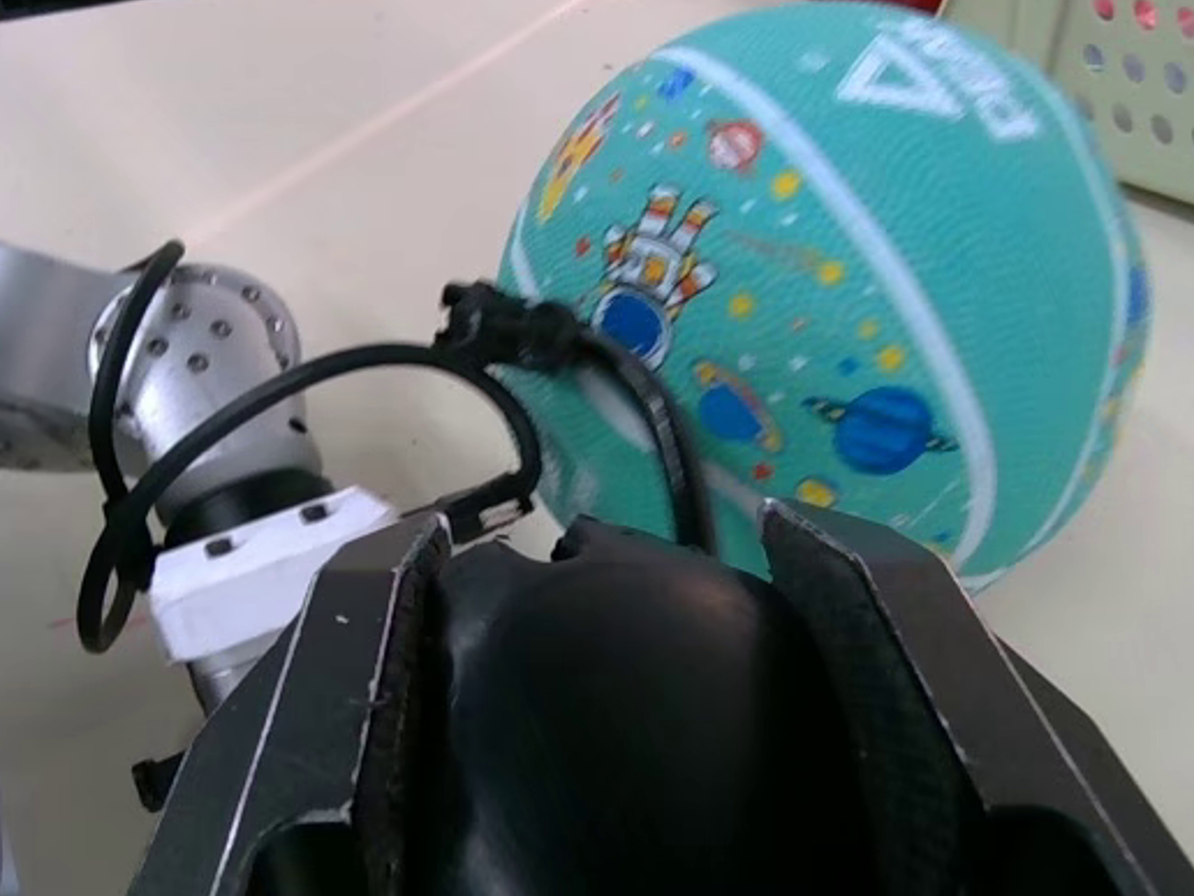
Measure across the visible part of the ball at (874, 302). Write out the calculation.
Actual span ≈ 15.6 cm
Endpoints: (664, 46), (1059, 528)
Span in the image = √((1059 − 664)² + (528 − 46)²) = 623 px
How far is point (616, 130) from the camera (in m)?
0.221
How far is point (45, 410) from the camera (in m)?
0.246
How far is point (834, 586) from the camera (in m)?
0.077
